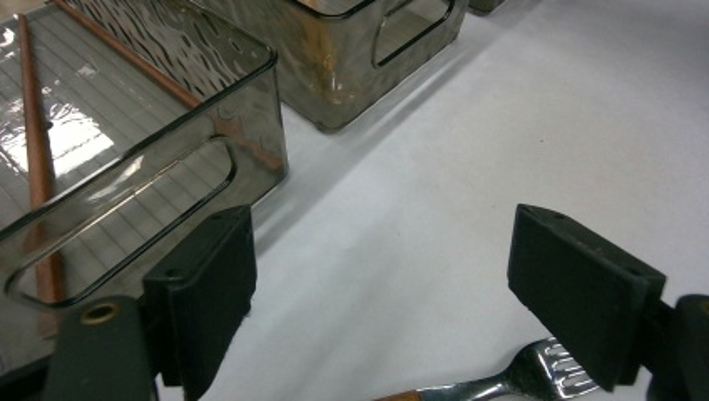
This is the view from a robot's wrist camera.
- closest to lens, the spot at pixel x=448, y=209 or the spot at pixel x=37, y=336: The spot at pixel x=37, y=336
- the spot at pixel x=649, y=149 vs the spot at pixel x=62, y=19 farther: The spot at pixel x=62, y=19
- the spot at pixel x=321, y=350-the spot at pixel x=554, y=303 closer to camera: The spot at pixel x=554, y=303
